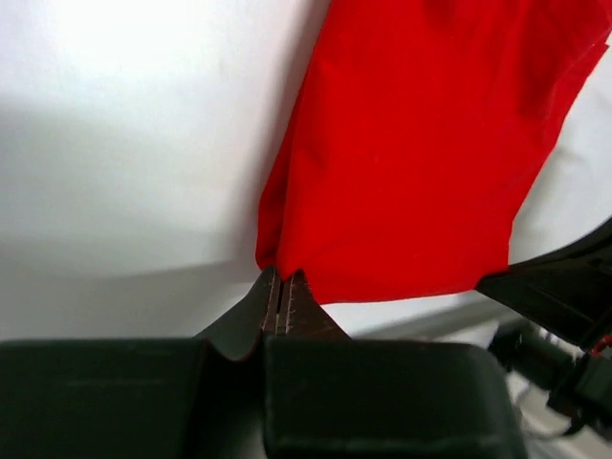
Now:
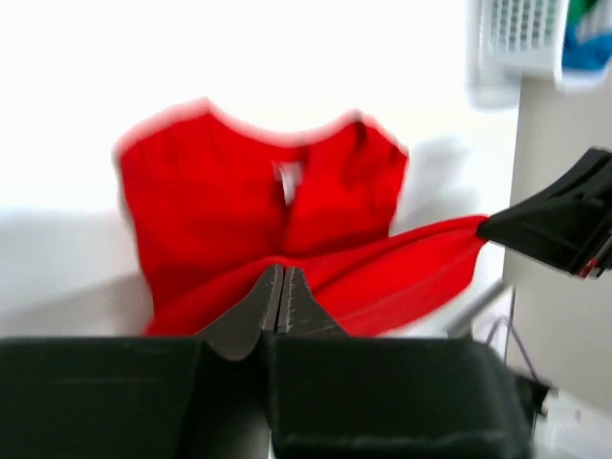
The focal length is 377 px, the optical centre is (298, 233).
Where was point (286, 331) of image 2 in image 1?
on the gripper
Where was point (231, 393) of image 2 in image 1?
on the gripper
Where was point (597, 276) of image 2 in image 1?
out of view
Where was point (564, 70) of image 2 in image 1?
out of view
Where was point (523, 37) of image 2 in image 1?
out of view
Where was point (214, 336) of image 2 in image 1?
on the gripper
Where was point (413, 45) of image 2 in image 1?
out of view
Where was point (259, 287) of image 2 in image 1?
on the gripper
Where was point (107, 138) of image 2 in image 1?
out of view
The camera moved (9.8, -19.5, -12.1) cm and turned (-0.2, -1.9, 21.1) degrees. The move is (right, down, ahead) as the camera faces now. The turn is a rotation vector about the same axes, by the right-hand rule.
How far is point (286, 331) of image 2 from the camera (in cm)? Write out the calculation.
Match in image 1: it moves with the camera, so can't triangulate
Depth ≈ 8.4 cm
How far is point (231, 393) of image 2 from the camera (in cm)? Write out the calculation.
Match in image 1: it moves with the camera, so can't triangulate
Depth ≈ 5.1 cm
